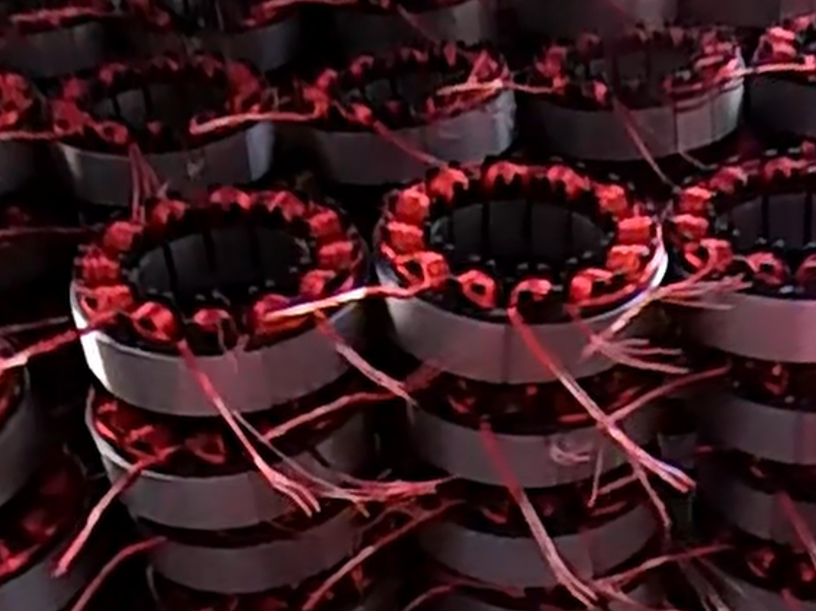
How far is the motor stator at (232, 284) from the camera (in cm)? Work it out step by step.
Opposite edges: (70, 280), (362, 279)
True size ≈ 8.9 cm
Size in pixels = sqrt((362 - 70)^2 + (280 - 279)^2) = 292 px
Focal length ≈ 1150 px
Depth = focal length * true size / size in pixels = 1150 * 8.9 / 292 = 35.1 cm
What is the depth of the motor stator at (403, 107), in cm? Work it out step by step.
Opposite edges: (308, 135), (514, 94)
True size ≈ 8.4 cm
Size in pixels = sqrt((514 - 308)^2 + (135 - 94)^2) = 210 px
Depth = focal length * true size / size in pixels = 1150 * 8.4 / 210 = 46.0 cm
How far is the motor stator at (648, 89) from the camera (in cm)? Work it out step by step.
Opposite edges: (528, 106), (745, 87)
True size ≈ 9.0 cm
Size in pixels = sqrt((745 - 528)^2 + (106 - 87)^2) = 218 px
Depth = focal length * true size / size in pixels = 1150 * 9.0 / 218 = 47.5 cm
